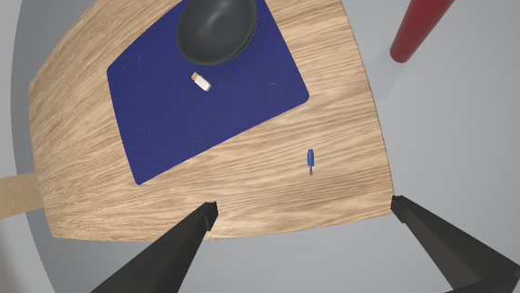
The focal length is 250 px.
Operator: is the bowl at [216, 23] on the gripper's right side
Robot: No
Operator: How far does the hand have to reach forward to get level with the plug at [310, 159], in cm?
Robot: 21.5 cm
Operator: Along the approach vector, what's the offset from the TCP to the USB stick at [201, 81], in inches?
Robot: 11.2 in
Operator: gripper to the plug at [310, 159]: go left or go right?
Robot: Right
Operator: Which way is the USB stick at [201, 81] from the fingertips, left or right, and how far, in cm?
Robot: 15.3 cm to the left
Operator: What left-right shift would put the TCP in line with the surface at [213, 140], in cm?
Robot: 13.2 cm to the left
